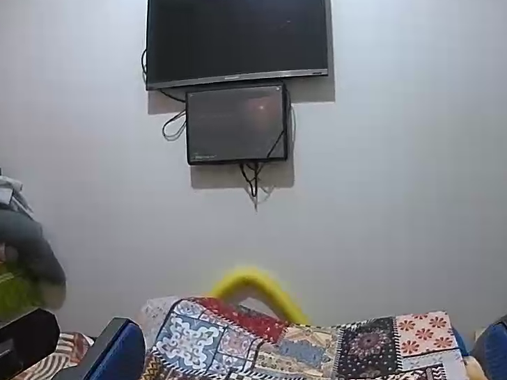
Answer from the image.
Operator: Would a 0.93 meters slot accommodate the dark speaker @ 233,124 widthwise? (Y/N)
Robot: Y.
Operator: Camera-to-dark speaker @ 233,124 range? Round it. Tell me briefly.
Robot: 1.6 meters from the camera.
